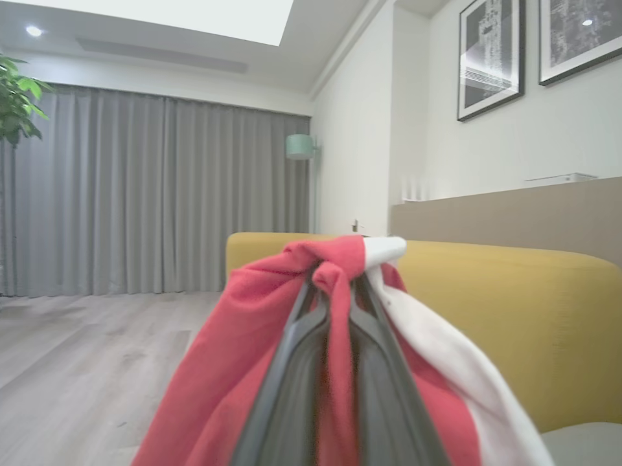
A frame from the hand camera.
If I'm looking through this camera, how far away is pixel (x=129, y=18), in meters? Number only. 2.519
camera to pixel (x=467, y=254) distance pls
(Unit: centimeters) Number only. 97.3
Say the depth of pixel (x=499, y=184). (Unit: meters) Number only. 1.473
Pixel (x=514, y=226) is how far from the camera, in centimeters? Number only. 110.0
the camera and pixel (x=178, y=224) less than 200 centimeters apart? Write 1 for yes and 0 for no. 0
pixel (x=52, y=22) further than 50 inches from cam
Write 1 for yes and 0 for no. 1
